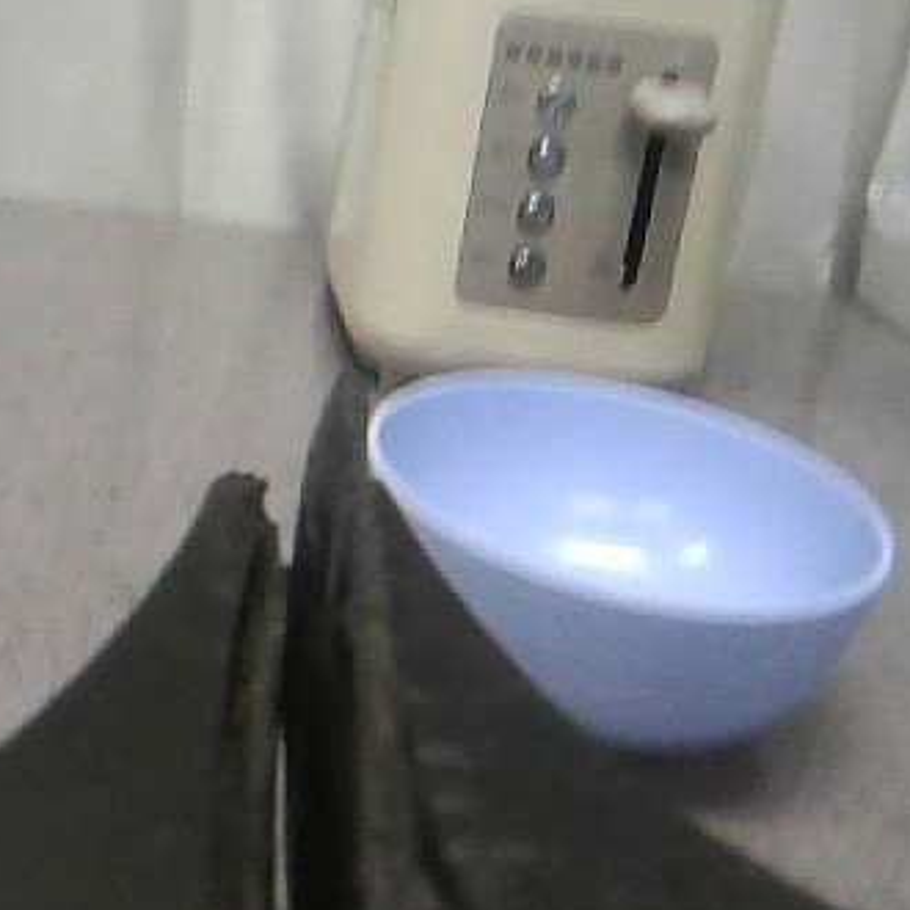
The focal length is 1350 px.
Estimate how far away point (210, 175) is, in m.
0.785
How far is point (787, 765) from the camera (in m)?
0.334
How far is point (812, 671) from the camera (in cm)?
30.6
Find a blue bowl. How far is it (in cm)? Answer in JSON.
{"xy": [668, 561], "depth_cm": 39.4}
